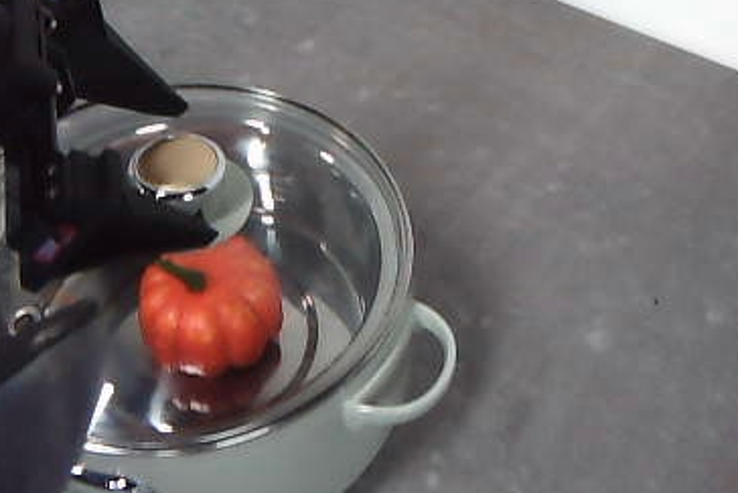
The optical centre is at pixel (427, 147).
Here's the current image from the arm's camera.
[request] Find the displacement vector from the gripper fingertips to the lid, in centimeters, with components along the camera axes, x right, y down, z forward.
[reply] (-6.2, 1.4, 42.8)
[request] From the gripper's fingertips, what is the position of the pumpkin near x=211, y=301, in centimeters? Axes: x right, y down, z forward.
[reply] (-11.6, 5.7, 35.9)
